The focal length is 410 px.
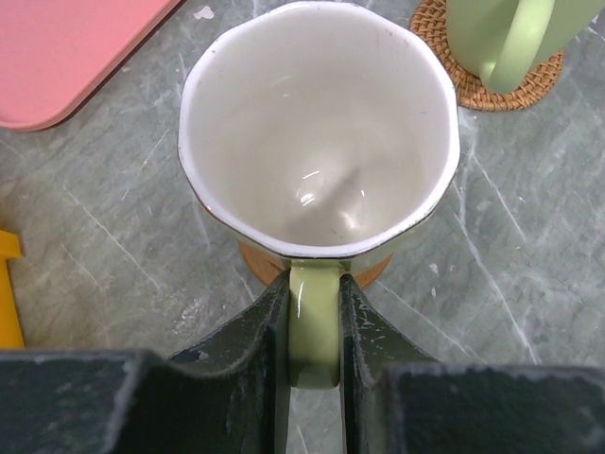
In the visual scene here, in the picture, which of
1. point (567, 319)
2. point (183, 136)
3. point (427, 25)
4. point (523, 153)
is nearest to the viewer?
point (183, 136)

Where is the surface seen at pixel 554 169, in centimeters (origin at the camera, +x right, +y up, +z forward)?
(15.1, 3.4, 23.2)

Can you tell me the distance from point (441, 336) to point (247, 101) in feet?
0.512

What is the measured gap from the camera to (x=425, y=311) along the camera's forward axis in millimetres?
218

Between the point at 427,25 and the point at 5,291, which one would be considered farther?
the point at 427,25

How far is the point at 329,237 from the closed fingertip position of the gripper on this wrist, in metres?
0.038

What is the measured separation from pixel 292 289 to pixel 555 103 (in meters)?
0.225

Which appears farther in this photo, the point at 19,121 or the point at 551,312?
the point at 19,121

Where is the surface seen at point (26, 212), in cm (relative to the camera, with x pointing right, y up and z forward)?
(-16.0, 0.9, 25.0)

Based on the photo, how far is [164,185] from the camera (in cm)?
24.8

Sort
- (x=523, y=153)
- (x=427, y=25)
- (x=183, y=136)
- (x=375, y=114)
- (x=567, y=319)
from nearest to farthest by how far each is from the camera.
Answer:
(x=183, y=136) < (x=375, y=114) < (x=567, y=319) < (x=523, y=153) < (x=427, y=25)

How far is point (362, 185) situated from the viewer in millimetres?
176

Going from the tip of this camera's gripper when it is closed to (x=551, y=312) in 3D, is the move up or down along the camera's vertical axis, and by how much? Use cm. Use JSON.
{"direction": "down", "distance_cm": 2.9}

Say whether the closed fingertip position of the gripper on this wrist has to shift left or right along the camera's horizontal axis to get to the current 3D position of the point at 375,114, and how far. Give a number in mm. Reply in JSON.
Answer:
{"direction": "right", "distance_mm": 21}

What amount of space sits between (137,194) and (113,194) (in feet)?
0.046

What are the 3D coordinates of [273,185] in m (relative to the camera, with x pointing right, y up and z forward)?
(-0.011, 0.017, 0.170)

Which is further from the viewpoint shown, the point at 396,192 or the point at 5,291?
the point at 5,291

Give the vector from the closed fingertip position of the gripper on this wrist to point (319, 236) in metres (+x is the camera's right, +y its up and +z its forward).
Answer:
(0.002, 0.014, 0.034)

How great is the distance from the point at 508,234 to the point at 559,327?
0.188ft

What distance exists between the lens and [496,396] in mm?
31

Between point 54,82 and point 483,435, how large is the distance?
1.018 ft

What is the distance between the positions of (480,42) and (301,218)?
136mm

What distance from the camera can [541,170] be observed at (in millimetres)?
232

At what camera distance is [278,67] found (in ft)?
0.464

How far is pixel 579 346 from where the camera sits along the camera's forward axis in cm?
20.7

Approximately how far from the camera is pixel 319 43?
137 millimetres

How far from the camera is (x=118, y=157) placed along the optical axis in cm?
25.5
